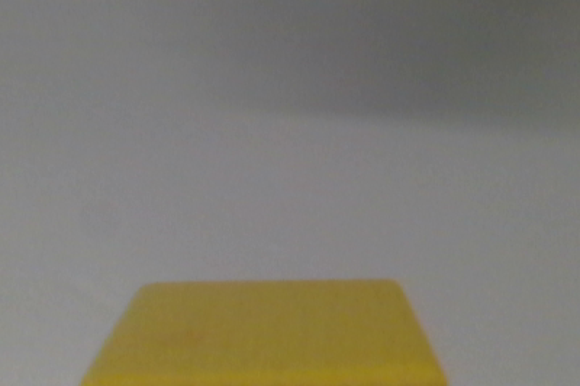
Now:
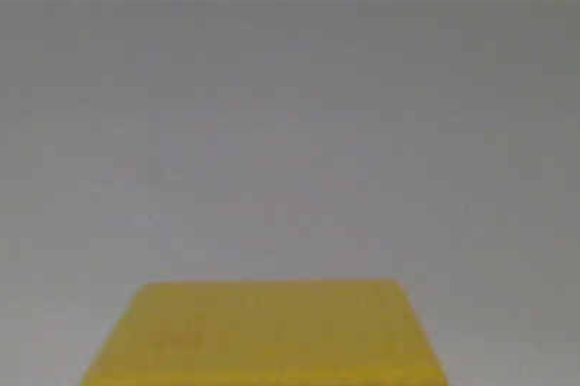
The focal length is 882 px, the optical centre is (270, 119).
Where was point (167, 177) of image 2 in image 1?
[123, 235]
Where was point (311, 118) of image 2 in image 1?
[317, 155]
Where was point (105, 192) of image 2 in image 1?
[39, 254]
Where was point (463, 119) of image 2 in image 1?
[524, 158]
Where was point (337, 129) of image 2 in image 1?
[352, 171]
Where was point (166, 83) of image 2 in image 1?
[121, 108]
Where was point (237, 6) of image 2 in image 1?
[217, 4]
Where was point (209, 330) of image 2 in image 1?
moved
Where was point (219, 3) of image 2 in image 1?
[193, 0]
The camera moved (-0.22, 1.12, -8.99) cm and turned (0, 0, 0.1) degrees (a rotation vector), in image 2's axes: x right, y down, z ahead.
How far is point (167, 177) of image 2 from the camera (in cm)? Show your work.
Match in image 1: (123, 235)
Lens distortion: small
Corrected for the turn = (123, 235) rotated by (0, 0, -0.1) degrees = (123, 235)
Parallax in y = 235 - 177 = 58 px
Pixels from centre = 235 - 119 = 116 px
Depth = (focal length × move down - pixels from centre × move ahead) / parallax = (882 × 1.12 - 116 × (-8.99)) / 58 = (987.84 - (-1042.84)) / 58 = 2030.68 / 58 = 35.0 cm
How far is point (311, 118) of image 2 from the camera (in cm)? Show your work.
Match in image 1: (317, 155)
Lens distortion: small
Corrected for the turn = (317, 155) rotated by (0, 0, -0.1) degrees = (317, 155)
Parallax in y = 155 - 118 = 37 px
Pixels from centre = 155 - 119 = 36 px
Depth = (focal length × move down - pixels from centre × move ahead) / parallax = (882 × 1.12 - 36 × (-8.99)) / 37 = (987.84 - (-323.64)) / 37 = 1311.48 / 37 = 35.4 cm
